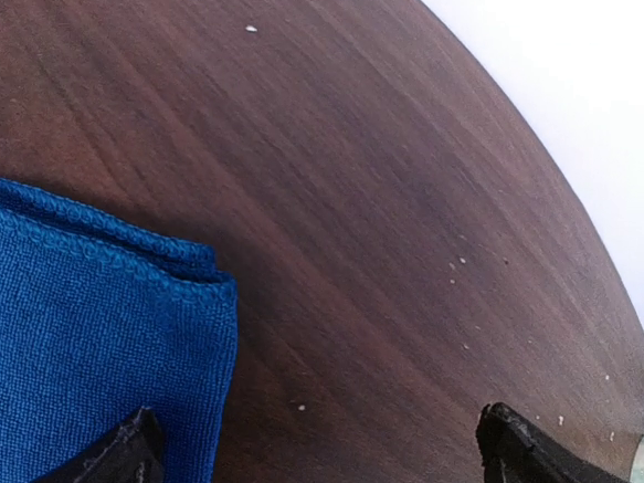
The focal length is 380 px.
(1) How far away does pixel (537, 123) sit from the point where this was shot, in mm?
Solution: 235
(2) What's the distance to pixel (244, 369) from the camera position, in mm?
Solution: 115
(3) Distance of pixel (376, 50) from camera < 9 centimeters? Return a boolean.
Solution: False
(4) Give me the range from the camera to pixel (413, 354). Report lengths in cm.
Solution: 14.7
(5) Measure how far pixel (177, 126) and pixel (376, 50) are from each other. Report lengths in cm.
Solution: 11.4
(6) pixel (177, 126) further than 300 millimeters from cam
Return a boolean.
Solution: False
